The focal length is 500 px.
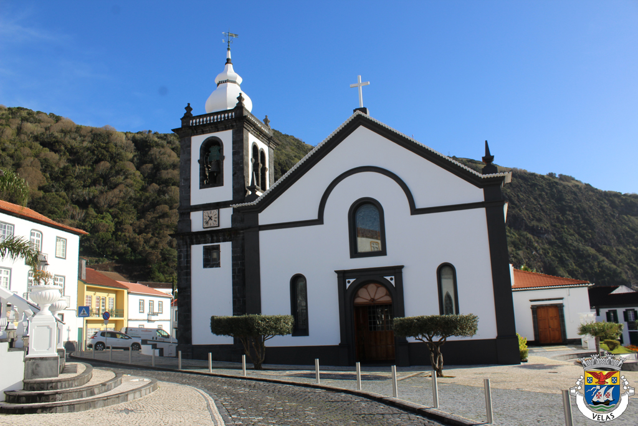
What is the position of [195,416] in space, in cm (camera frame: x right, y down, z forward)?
(-216, 357, 885)

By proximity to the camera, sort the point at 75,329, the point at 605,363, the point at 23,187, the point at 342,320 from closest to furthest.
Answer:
the point at 605,363
the point at 23,187
the point at 342,320
the point at 75,329

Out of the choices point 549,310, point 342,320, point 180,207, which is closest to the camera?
point 342,320

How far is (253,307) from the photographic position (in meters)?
20.7

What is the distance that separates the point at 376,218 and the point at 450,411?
38.2 feet

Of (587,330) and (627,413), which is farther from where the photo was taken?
(587,330)

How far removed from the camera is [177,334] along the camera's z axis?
2236 cm

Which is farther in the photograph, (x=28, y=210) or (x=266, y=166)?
(x=28, y=210)

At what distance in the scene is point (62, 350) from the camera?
1265cm

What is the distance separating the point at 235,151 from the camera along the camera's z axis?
76.9 ft

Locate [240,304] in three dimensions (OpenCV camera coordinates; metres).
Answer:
(-3.30, 3.84, 21.30)

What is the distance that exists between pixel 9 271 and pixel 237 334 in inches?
731

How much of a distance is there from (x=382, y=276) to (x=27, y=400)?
492 inches

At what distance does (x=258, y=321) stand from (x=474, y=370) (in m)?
7.33

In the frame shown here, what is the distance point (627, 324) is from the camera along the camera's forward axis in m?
45.5

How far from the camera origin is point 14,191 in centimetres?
1338

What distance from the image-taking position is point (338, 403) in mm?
10406

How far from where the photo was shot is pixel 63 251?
34.4 m

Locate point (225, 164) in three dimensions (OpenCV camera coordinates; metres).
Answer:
(-4.35, -2.24, 23.55)

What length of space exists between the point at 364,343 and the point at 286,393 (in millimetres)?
8137

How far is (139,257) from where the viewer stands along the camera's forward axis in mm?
78312

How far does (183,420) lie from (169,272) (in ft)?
240
